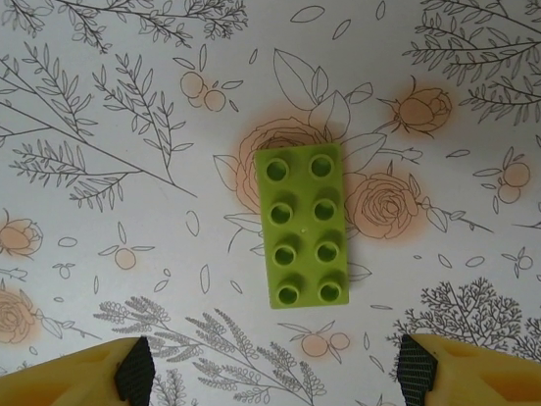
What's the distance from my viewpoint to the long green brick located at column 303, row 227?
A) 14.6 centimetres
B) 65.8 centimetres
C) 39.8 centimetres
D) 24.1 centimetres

A

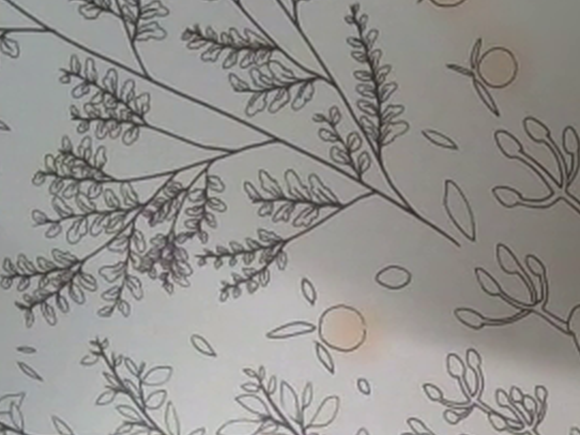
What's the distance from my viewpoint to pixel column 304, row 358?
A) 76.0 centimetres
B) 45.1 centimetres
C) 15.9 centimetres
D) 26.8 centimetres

C

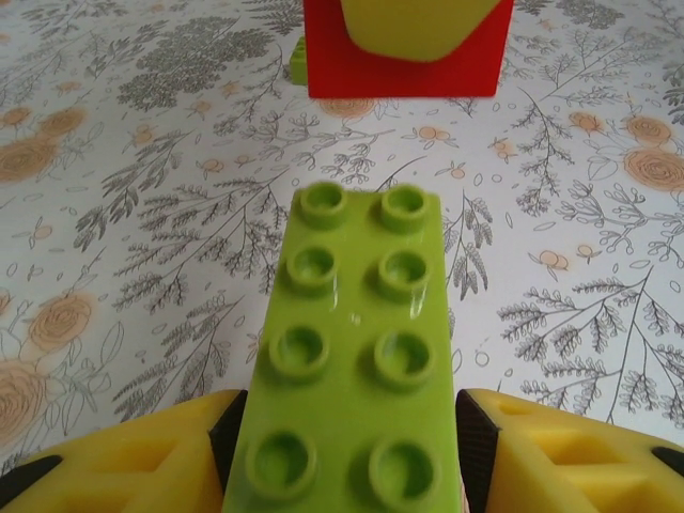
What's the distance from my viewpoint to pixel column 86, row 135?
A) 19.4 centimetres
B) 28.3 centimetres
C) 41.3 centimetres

B

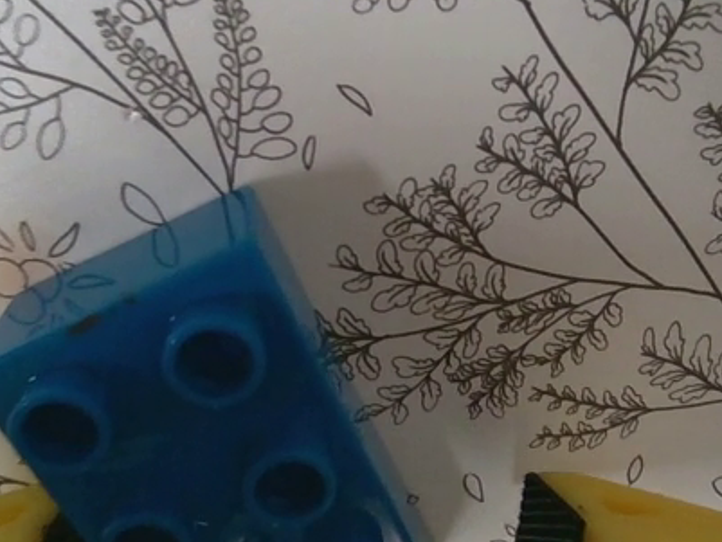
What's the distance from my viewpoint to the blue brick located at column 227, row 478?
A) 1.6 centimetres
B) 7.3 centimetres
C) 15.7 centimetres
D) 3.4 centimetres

B

